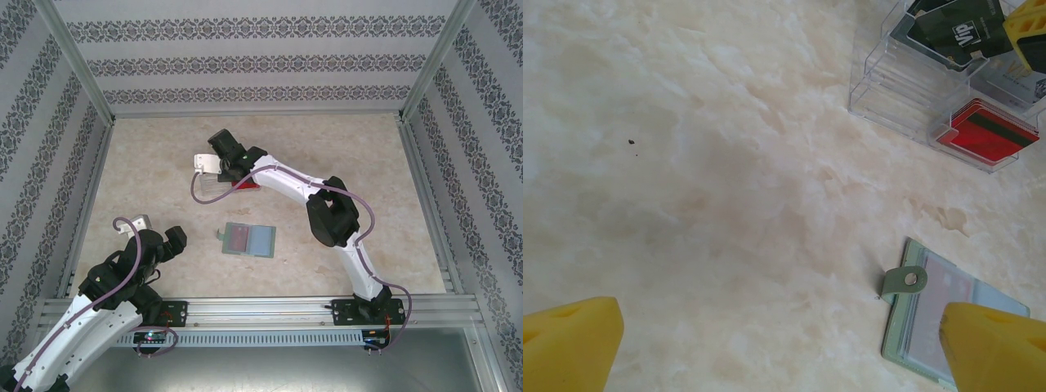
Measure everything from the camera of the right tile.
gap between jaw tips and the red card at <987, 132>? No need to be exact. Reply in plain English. The Euclidean distance from the gripper fingertips to the red card at <987, 132> is 33cm.
